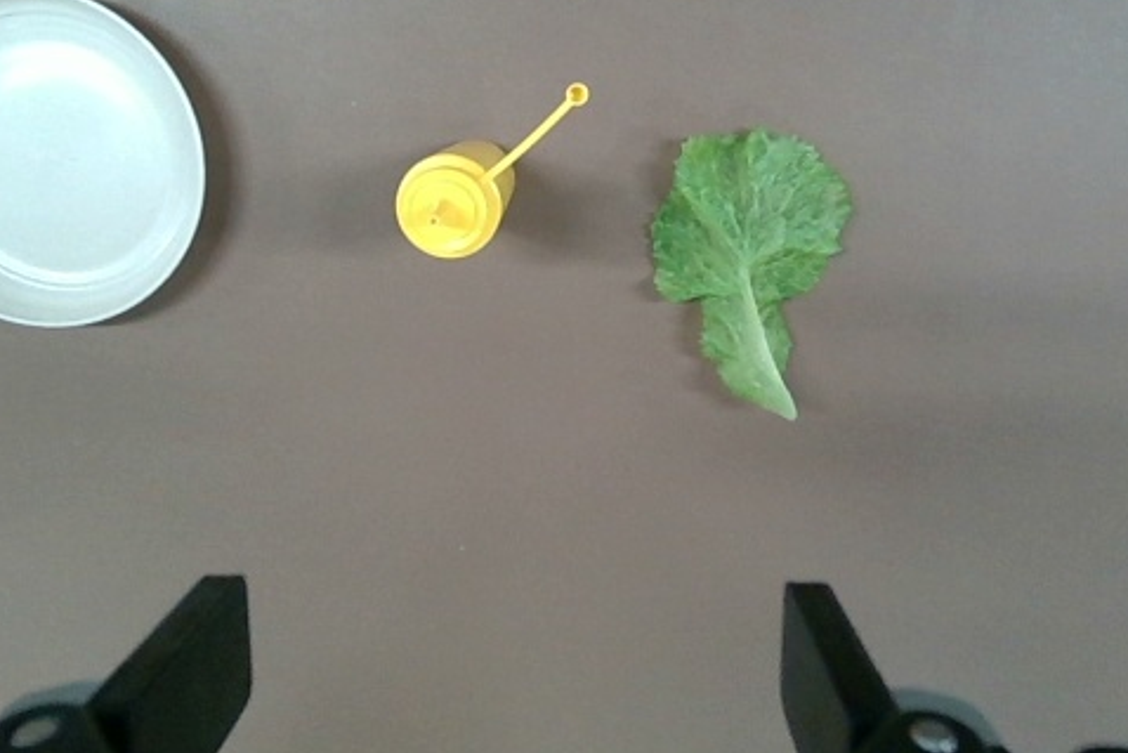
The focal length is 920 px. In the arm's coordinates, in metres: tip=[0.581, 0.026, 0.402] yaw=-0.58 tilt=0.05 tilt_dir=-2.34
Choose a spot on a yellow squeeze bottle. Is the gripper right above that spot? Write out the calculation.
Yellow squeeze bottle: pixel (454, 194)
Where the gripper would land: (565, 259)
Error right in the image ≈ -0.045 m
Error up in the image ≈ 0.053 m
Image right, in the arm's axes = (cos(yaw), sin(yaw)) = (cos(-0.58), sin(-0.58)) = (0.836, -0.548)
Image up, in the arm's axes = (-sin(yaw), cos(yaw)) = (0.548, 0.836)
Move = error right · image right + error up · image up = -0.045 · (0.836, -0.548) + 0.053 · (0.548, 0.836) = (-0.009, 0.069) m
Goal = tip + move = (0.581, 0.026) + (-0.009, 0.069) = (0.572, 0.095) m
Distance to move = √((-0.009)² + 0.069²) = 0.070 m
Lined up (within 0.02 m)? 0.070 ≥ 0.02, so no
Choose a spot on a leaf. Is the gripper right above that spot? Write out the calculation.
Leaf: pixel (753, 213)
Where the gripper would land: (565, 259)
Error right in the image ≈ 0.111 m
Error up in the image ≈ 0.029 m
Image right, in the arm's axes = (cos(yaw), sin(yaw)) = (cos(-0.58), sin(-0.58)) = (0.836, -0.548)
Image up, in the arm's axes = (-sin(yaw), cos(yaw)) = (0.548, 0.836)
Move = error right · image right + error up · image up = 0.111 · (0.836, -0.548) + 0.029 · (0.548, 0.836) = (0.109, -0.037) m
Goal = tip + move = (0.581, 0.026) + (0.109, -0.037) = (0.690, -0.011) m
Distance to move = √(0.109² + (-0.037)²) = 0.115 m
Lined up (within 0.02 m)? 0.115 ≥ 0.02, so no
